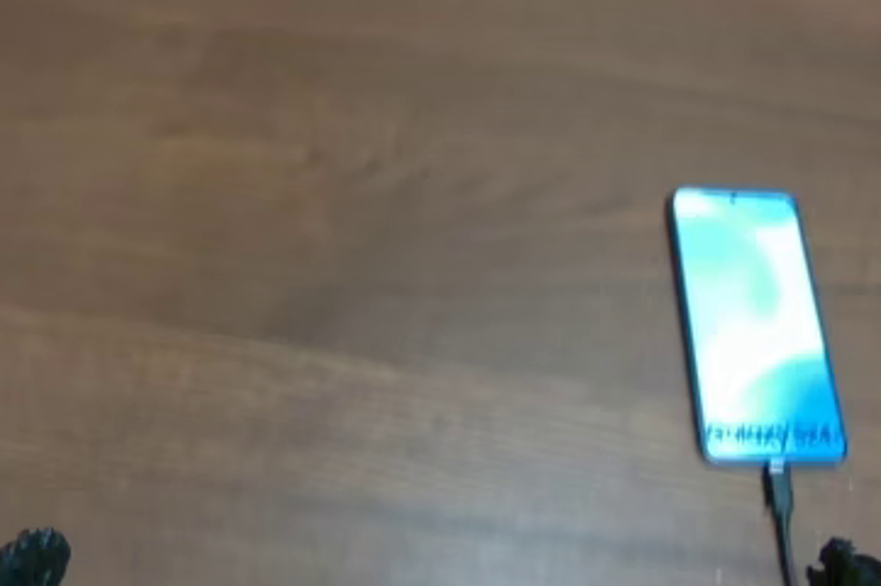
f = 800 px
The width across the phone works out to 7.4 centimeters.
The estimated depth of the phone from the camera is 40.6 centimeters.
